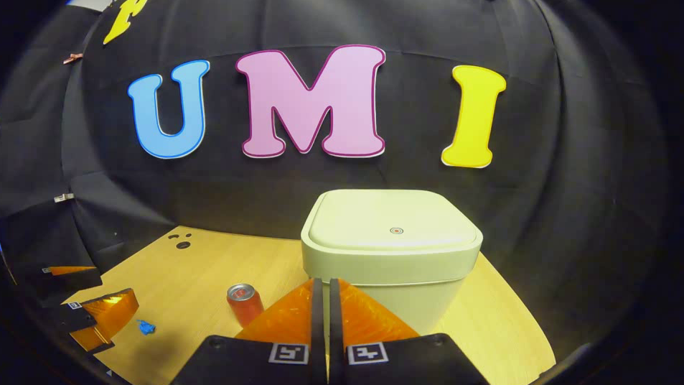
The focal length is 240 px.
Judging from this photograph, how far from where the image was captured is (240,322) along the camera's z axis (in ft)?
1.105

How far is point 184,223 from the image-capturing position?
74.3 centimetres

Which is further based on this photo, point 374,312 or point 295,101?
point 295,101

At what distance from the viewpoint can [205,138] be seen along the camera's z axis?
530 millimetres

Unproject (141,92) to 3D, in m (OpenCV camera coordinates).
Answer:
(-0.575, -0.327, 0.416)

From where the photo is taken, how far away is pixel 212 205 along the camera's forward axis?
66.7 centimetres

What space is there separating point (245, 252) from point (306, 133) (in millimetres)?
446

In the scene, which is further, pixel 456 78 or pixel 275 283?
pixel 275 283

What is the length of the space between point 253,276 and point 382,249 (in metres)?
0.472

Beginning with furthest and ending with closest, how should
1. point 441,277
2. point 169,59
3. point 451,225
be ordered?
1. point 169,59
2. point 451,225
3. point 441,277

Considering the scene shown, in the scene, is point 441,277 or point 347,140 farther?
point 347,140

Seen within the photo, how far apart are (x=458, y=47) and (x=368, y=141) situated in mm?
362

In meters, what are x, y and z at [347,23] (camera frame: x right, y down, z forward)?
(0.024, -0.429, 0.390)

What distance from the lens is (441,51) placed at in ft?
1.339

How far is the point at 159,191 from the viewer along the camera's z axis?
0.625 m

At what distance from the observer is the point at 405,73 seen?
0.445 meters

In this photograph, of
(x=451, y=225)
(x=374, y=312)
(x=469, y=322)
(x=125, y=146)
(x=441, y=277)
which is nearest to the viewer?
(x=374, y=312)

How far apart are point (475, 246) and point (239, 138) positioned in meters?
0.558

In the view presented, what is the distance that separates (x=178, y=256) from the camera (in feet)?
1.918

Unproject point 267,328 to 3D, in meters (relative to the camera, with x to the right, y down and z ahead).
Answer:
(-0.032, 0.071, 0.084)

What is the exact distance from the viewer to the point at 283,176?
586 millimetres

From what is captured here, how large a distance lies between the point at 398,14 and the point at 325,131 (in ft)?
1.254

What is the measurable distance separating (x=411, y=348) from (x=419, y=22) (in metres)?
0.618
